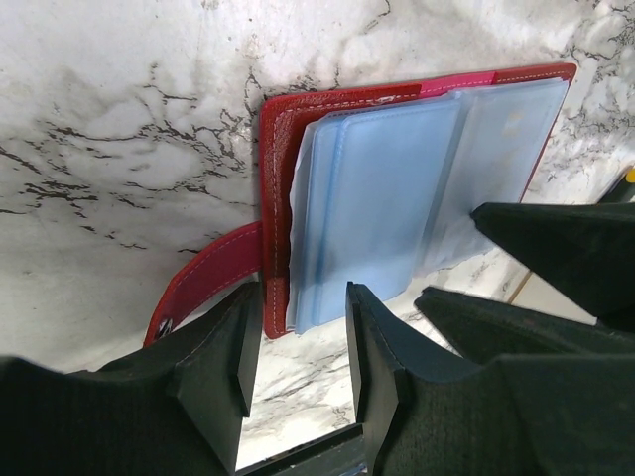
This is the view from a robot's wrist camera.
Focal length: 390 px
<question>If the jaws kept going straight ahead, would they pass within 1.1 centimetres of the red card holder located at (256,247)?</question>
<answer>no</answer>
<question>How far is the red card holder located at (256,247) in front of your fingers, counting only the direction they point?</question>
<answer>0.6 centimetres</answer>
